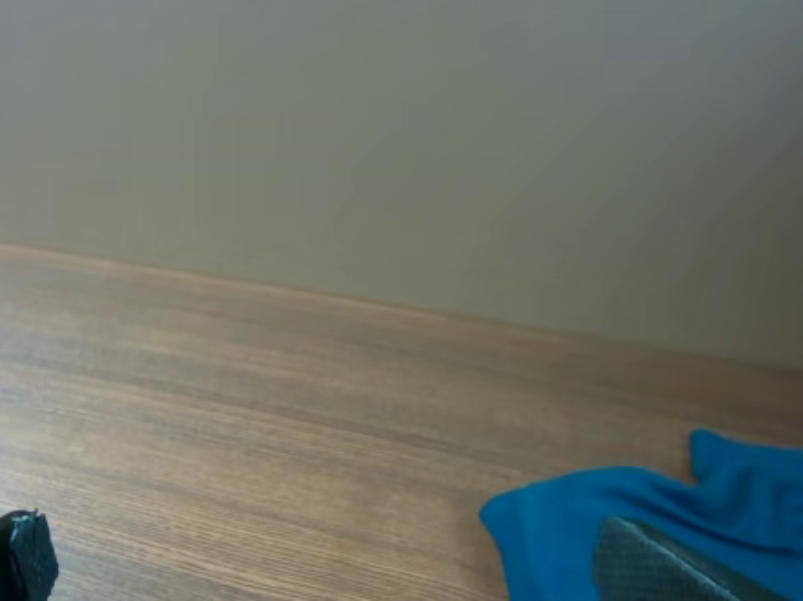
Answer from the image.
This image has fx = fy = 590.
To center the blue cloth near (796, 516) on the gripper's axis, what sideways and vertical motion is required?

In the gripper's frame, pointing the fingers straight at the blue cloth near (796, 516) calls for a shift of 297 mm right and 192 mm down.

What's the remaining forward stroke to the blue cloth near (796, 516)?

To be level with the blue cloth near (796, 516), the gripper must still advance 217 mm.

